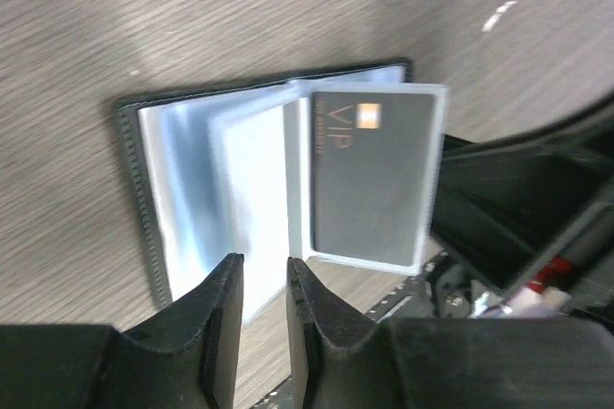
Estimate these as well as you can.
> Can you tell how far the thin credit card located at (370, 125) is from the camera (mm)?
173
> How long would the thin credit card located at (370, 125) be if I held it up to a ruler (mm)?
82
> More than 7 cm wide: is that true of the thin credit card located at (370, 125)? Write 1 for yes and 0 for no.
0
